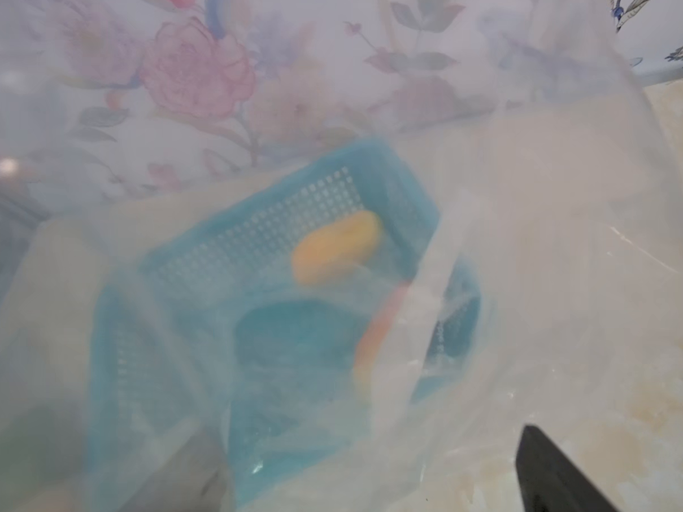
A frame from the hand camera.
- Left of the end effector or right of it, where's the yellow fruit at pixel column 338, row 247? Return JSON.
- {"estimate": "left"}
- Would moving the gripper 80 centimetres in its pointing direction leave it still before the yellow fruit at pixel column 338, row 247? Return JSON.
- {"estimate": false}
